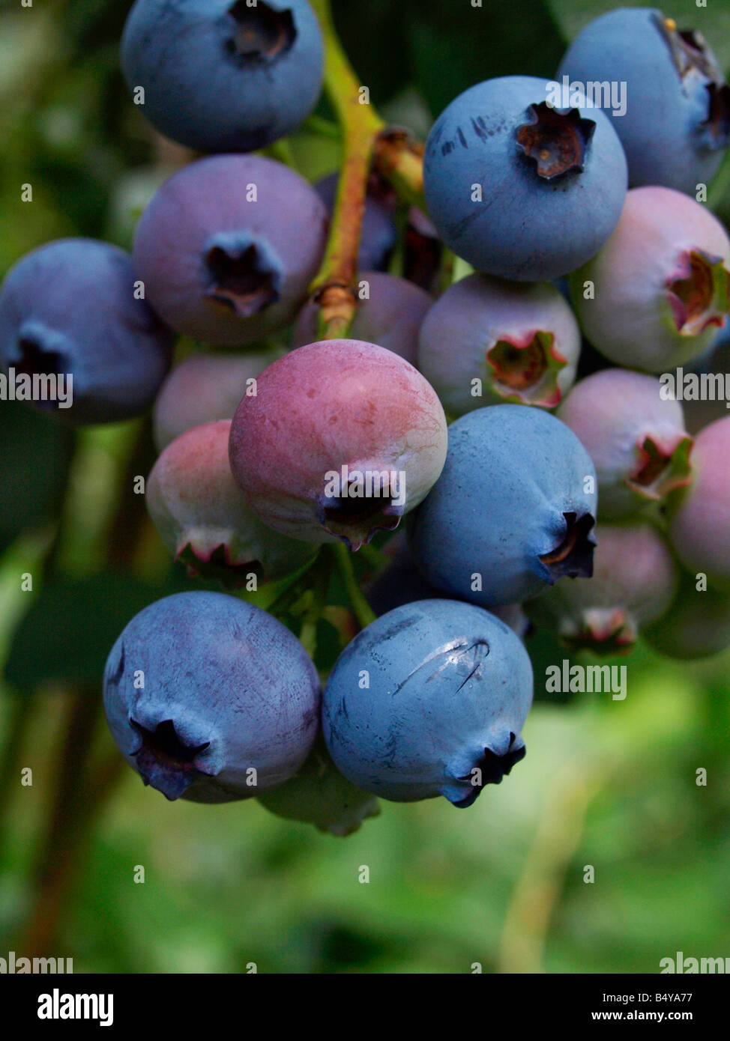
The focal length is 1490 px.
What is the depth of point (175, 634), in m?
0.108
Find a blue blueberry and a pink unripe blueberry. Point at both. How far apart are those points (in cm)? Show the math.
Blue blueberry: pixel (210, 699), depth ≈ 10.6 cm
Pink unripe blueberry: pixel (339, 442), depth ≈ 10.4 cm
Difference in the image plane ≈ 2.0 cm
Depth difference = 10.6 - 10.4 = 0.2 cm
Total distance = sqrt(difference in the image plane^2 + depth difference^2) = sqrt(2.0^2 + 0.2^2) = 2.0 cm
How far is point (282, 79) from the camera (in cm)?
13.0
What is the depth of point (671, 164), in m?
0.133
